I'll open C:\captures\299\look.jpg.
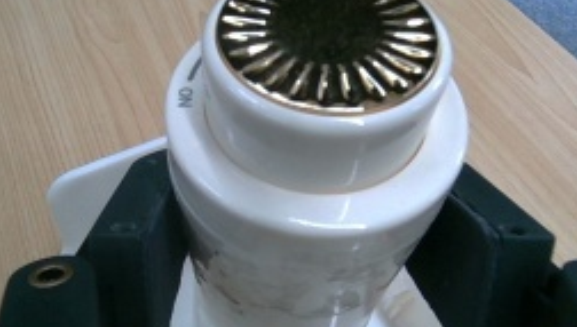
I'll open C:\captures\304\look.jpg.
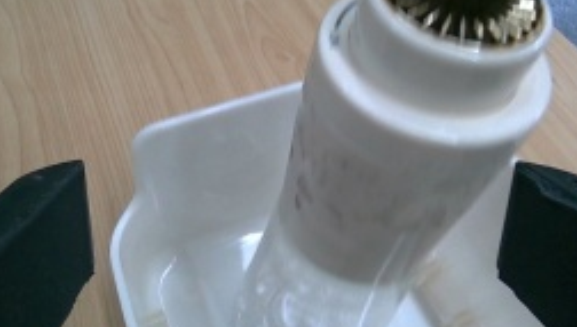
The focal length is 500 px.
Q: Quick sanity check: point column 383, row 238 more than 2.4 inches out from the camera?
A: yes
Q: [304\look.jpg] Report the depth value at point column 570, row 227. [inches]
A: 3.3
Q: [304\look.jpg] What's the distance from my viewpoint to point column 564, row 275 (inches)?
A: 3.3
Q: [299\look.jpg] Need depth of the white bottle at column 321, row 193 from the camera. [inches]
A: 2.6
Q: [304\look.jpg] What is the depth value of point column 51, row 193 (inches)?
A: 3.1
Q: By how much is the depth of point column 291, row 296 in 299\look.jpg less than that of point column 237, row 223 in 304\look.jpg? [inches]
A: 6.7
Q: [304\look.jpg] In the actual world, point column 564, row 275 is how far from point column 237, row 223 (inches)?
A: 7.0
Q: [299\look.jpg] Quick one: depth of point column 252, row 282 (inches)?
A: 3.0
